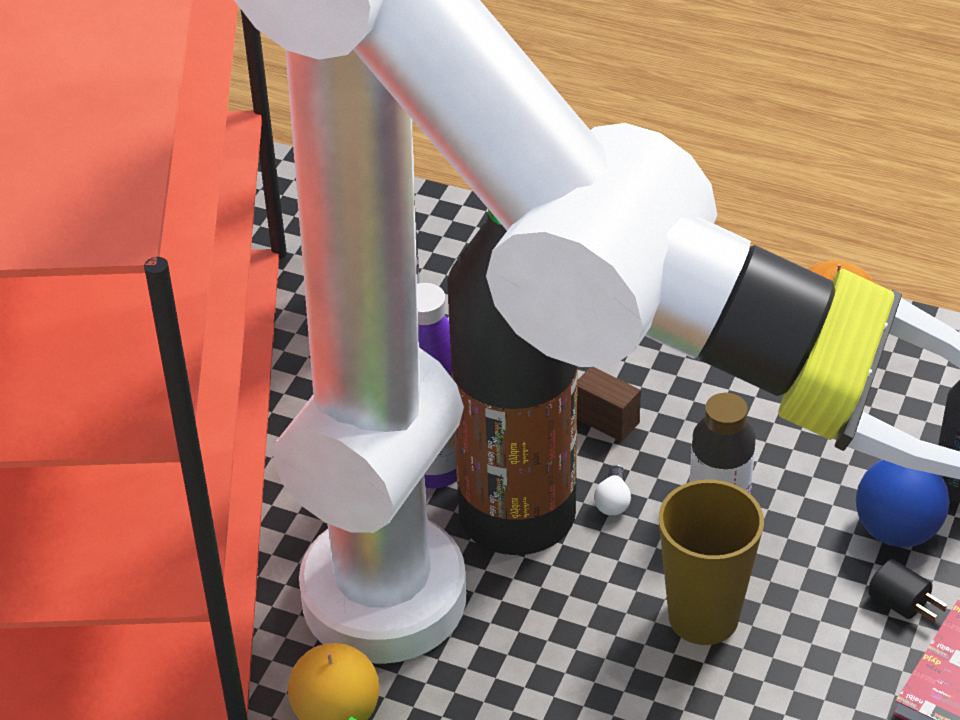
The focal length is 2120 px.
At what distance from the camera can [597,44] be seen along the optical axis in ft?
10.833

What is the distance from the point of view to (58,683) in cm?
148.0

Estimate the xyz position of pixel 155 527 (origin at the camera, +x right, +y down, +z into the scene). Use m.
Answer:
(-0.211, 0.109, 1.384)

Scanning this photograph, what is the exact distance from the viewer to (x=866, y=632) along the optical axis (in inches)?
59.07

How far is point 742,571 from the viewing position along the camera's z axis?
1.437m

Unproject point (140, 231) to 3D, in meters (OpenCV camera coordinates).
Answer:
(-0.182, -0.069, 1.141)

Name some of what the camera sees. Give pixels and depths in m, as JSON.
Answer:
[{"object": "bulb", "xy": [613, 493], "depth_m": 1.566}, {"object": "ball", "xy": [901, 504], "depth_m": 1.510}]

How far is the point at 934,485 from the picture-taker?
151.8cm

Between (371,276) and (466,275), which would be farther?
(466,275)

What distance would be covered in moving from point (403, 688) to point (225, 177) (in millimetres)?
426

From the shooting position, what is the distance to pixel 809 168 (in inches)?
121.12

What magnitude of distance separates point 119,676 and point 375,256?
412mm

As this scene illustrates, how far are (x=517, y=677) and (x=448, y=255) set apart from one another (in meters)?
0.444

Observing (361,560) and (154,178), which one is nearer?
(154,178)

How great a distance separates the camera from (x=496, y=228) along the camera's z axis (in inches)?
54.22

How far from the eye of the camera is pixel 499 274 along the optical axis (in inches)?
43.86

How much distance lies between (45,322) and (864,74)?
2143mm

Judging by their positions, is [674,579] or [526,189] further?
[674,579]
